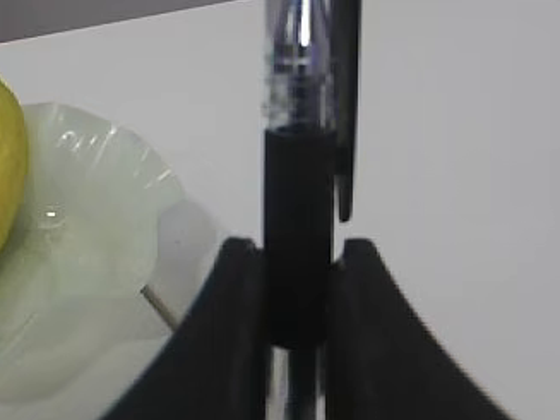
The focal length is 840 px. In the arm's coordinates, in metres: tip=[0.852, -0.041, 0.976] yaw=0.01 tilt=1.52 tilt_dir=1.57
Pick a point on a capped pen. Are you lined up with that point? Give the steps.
Capped pen: pixel (303, 139)
Going straight down, the gripper lands at: (293, 264)
Gap right in the picture ≈ -0.001 m
Gap up in the picture ≈ -0.006 m, ignoring height (the point only appears above the landing spot because of the viewpoint)
Picture right, in the arm's axes = (cos(yaw), sin(yaw)) = (cos(0.01), sin(0.01)) = (1.000, 0.010)
Picture up, in the arm's axes = (-sin(yaw), cos(yaw)) = (-0.010, 1.000)
Move = gap right × picture right + gap up × picture up = -0.001 × (1.000, 0.010) + (-0.006) × (-0.010, 1.000) = (-0.001, -0.006) m
Goal = tip + move = (0.852, -0.041) + (-0.001, -0.006) = (0.851, -0.047) m
Distance to move = √((-0.001)² + (-0.006)²) = 0.006 m
Lined up (within 0.02 m)? 0.006 < 0.02, so yes
